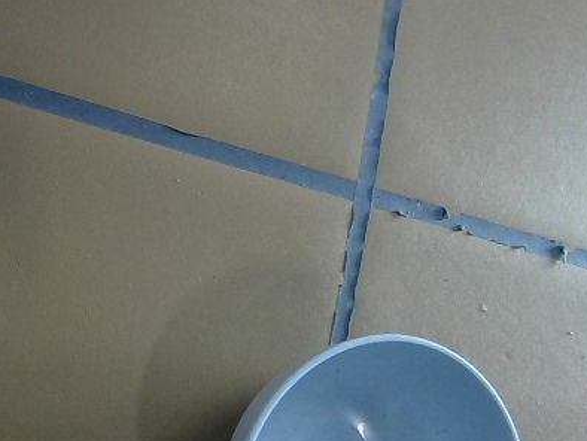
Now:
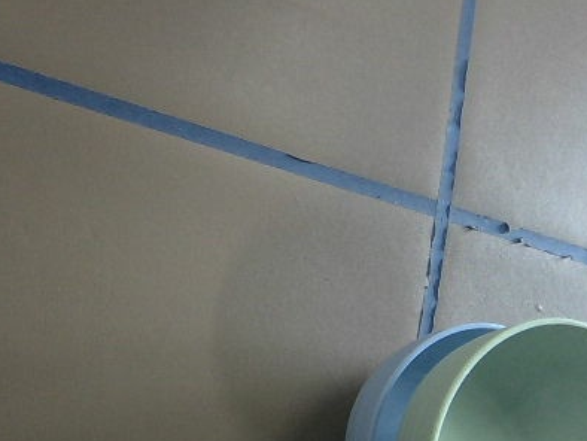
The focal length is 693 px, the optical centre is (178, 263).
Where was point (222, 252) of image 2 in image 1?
[79, 247]
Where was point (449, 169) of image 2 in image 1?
[373, 143]
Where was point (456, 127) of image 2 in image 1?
[383, 92]
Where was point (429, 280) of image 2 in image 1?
[345, 278]
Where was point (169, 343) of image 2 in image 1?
[7, 359]
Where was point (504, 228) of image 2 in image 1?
[441, 214]
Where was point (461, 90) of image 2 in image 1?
[390, 47]
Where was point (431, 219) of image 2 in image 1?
[349, 204]
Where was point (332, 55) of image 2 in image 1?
[227, 5]
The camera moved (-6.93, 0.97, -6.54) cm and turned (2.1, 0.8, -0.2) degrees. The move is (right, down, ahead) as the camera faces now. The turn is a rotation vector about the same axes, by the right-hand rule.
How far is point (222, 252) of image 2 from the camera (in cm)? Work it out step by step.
In image 1: (79, 247)
Lens distortion: small
With the camera's turn undone = (79, 247) rotated by (-2.1, -0.8, 0.2) degrees = (69, 272)
Parallax in x = 69 − 222 = -153 px
Pixels from centre = 69 − 178 = -109 px
Depth = (focal length × move right − pixels from centre × move ahead) ÷ parallax = (693 × (-6.93) − (-109) × (-6.54)) ÷ (-153) = (-4802.49 − 712.86) ÷ (-153) = -5515.35 ÷ (-153) = 36.0 cm
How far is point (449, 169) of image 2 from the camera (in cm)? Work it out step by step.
In image 1: (373, 143)
Lens distortion: small
With the camera's turn undone = (373, 143) rotated by (-2.1, -0.8, 0.2) degrees = (362, 170)
Parallax in x = 362 − 449 = -87 px
Pixels from centre = 362 − 178 = 184 px
Depth = (focal length × move right − pixels from centre × move ahead) ÷ parallax = (693 × (-6.93) − 184 × (-6.54)) ÷ (-87) = (-4802.49 − (-1203.36)) ÷ (-87) = -3599.13 ÷ (-87) = 41.4 cm
